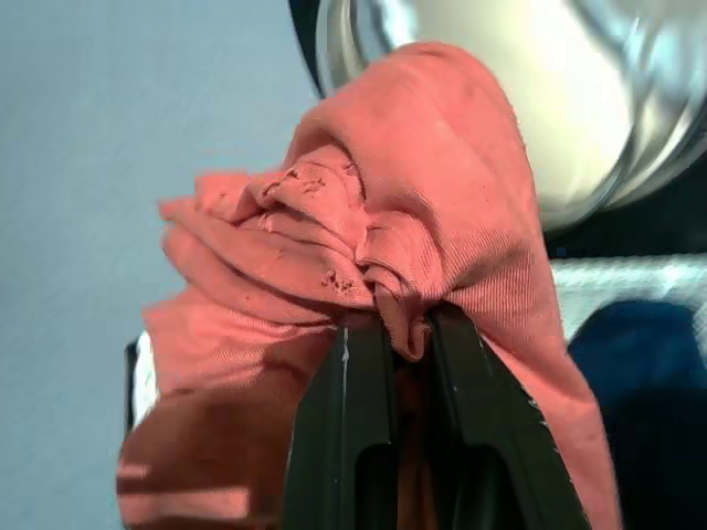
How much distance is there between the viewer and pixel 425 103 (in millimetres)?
115

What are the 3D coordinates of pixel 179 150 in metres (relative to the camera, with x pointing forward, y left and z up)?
(0.819, 0.326, 0.226)

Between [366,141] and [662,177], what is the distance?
29.6 centimetres

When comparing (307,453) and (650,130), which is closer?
(307,453)

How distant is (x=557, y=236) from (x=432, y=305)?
0.347m

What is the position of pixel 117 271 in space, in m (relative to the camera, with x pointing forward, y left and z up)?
(0.706, 0.384, -0.002)

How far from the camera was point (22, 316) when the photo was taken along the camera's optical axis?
0.669 meters

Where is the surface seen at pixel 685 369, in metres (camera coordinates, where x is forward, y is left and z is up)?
(0.293, -0.229, -0.068)

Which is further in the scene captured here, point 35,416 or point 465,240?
point 35,416

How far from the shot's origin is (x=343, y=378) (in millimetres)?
79

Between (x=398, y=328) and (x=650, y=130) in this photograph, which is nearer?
(x=398, y=328)

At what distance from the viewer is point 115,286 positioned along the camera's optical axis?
2.277 ft

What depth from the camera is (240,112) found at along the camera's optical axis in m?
0.862

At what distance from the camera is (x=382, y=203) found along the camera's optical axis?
4.36 inches

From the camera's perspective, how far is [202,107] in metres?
0.865

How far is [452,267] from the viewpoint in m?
0.101

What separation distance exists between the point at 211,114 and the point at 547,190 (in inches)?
29.34

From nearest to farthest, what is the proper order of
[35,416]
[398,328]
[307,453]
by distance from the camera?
[307,453], [398,328], [35,416]

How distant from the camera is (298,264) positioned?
0.377ft

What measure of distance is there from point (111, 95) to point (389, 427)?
1.024m

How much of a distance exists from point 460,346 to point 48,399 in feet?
2.353

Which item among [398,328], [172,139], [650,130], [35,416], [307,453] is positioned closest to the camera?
[307,453]

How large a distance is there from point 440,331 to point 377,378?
21 mm
